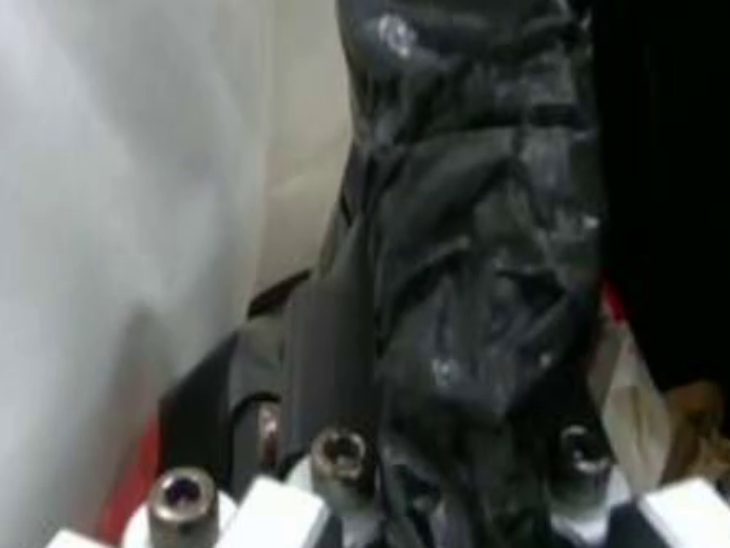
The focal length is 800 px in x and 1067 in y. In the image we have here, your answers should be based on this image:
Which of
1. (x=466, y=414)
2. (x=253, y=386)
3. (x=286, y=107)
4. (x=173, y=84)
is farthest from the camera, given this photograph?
(x=286, y=107)

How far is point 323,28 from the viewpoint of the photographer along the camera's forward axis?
24.6 cm

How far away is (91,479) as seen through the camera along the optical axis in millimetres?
143

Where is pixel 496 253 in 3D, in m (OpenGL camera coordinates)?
(0.016, 0.002, -0.101)

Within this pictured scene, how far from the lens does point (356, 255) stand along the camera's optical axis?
0.115 meters

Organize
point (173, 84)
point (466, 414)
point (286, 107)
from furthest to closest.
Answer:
point (286, 107) > point (173, 84) > point (466, 414)

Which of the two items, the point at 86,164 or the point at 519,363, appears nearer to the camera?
the point at 519,363

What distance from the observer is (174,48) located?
163 millimetres

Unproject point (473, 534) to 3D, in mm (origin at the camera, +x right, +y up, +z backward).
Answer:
(12, -22, -94)

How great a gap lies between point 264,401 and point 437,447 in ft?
0.099

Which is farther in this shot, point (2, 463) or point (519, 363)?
point (2, 463)

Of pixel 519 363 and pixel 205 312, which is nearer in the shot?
pixel 519 363

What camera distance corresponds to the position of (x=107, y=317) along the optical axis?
0.474 ft

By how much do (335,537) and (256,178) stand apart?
11.5 cm

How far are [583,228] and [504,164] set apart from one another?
0.012 m

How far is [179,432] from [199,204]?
0.058 m

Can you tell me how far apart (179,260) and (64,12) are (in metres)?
0.044

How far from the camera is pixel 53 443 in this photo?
13.3 cm

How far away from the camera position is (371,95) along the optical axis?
11.4cm

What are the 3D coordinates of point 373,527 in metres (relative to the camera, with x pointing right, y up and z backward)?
(0.001, -0.022, -0.096)

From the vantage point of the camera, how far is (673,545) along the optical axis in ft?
0.265

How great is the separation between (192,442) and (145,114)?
5.8 cm

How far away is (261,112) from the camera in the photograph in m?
0.199
